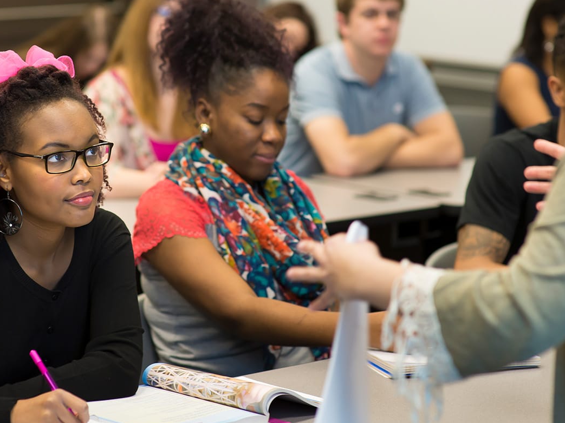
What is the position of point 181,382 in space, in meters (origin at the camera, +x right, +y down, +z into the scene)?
(-0.17, 0.29, 1.61)

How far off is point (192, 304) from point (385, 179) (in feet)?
5.74

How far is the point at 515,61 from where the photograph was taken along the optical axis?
13.0 feet

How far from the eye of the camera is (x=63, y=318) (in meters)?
1.63

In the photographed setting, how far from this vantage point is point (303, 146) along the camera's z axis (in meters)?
3.66

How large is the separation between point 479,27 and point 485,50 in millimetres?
139

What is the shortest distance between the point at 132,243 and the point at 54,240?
31 cm

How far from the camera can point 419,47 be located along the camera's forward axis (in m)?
6.06

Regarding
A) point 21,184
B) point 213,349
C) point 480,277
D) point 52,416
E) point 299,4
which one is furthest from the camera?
point 299,4

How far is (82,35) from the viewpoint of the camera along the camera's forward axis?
4.98 metres

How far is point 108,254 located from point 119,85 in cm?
167

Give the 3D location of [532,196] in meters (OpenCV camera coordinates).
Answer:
(0.58, -0.03, 2.25)

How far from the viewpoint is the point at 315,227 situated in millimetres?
2163

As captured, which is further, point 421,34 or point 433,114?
point 421,34

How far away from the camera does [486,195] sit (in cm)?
226

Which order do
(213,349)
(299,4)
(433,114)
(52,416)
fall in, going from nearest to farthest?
(52,416), (213,349), (433,114), (299,4)

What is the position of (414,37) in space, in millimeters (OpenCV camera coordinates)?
(836, -1107, 6072)

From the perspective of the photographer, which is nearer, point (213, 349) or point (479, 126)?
point (213, 349)

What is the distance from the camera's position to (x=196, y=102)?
7.02 feet

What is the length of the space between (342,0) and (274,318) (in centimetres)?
219

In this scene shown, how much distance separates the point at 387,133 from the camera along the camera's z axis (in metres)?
3.59

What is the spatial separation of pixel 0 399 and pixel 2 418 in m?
0.04

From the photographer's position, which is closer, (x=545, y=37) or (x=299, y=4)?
(x=545, y=37)
